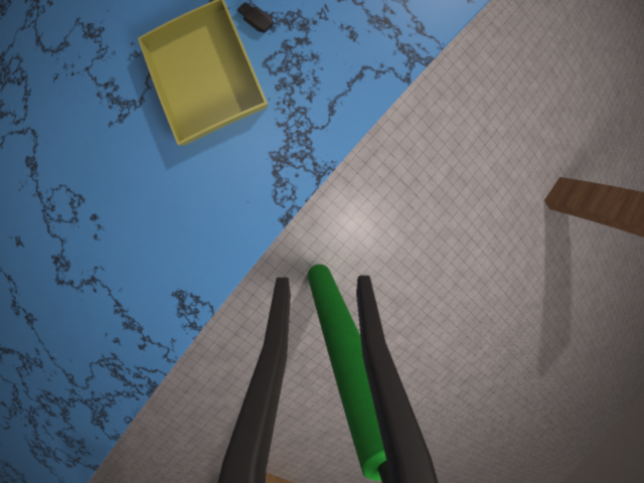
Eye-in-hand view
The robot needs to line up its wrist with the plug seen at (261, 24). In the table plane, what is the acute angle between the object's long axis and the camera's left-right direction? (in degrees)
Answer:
42 degrees.
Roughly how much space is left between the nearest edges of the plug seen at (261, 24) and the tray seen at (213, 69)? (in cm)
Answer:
0.8 centimeters.
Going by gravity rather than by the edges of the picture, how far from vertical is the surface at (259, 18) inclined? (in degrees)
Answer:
90 degrees.
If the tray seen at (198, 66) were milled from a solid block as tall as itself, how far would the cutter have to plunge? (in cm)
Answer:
2.1 centimeters.
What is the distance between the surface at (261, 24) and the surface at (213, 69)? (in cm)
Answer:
6.3 centimeters.
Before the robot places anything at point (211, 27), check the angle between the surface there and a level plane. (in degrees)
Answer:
0 degrees.
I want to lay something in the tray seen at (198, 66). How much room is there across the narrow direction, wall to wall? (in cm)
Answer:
8.5 centimeters.
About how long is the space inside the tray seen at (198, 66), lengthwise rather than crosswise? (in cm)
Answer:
11.4 centimeters.
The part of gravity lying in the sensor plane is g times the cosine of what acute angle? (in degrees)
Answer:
73 degrees.
